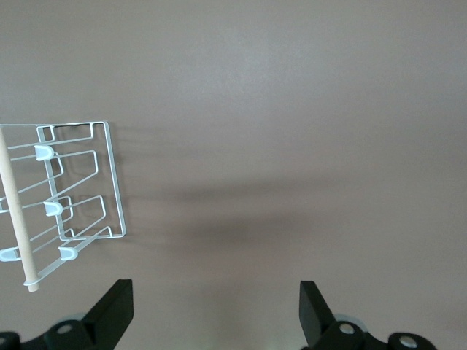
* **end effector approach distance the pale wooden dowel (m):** 0.221
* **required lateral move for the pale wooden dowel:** left
